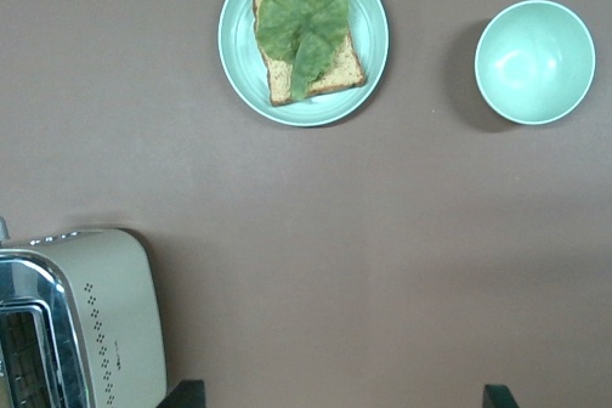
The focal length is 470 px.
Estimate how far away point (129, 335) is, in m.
0.52
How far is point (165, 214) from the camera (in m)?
0.60
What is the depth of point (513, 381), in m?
0.63
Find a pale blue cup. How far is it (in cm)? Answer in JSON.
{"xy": [536, 57], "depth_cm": 56.2}
